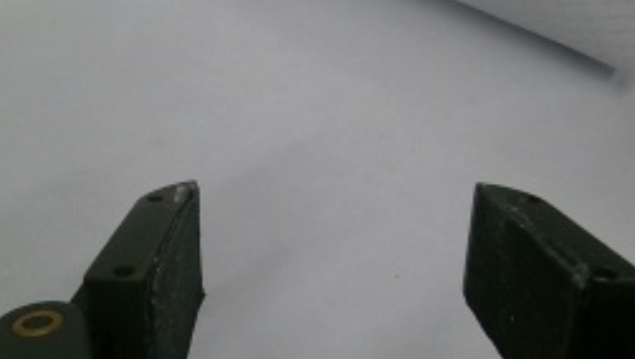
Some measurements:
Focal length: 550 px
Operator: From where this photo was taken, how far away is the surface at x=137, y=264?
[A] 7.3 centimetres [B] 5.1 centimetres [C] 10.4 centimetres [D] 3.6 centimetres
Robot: A
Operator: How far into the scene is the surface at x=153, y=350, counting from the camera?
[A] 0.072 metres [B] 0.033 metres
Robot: A
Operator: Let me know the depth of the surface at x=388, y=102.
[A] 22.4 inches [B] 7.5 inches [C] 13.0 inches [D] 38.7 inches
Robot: B
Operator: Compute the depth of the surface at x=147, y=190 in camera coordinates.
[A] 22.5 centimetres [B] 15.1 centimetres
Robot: B
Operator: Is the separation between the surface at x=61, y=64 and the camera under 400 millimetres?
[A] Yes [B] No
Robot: A
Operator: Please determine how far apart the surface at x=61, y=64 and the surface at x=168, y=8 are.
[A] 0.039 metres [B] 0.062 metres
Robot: A
